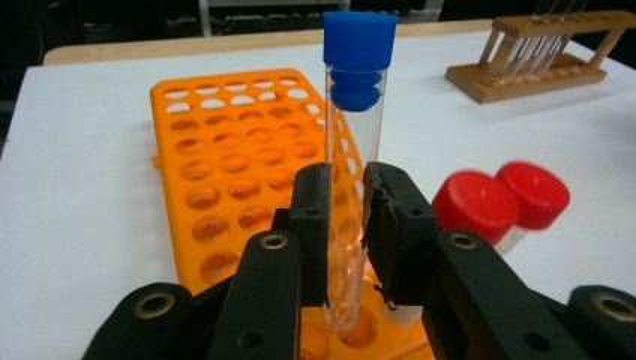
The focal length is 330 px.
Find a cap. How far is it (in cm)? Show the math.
Location: (542, 192)
Endpoints: (521, 162), (550, 224)
Span in the image = sqrt((550 - 521)^2 + (224 - 162)^2) = 68 px
True span: about 2.1 cm
Distance from the camera = focal length * true span / span in the image = 330 * 2.1 / 68 = 10.2 cm
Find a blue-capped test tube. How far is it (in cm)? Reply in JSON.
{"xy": [359, 32], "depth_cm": 6.0}
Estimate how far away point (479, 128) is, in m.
0.34
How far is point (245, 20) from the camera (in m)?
2.06
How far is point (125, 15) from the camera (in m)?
1.54
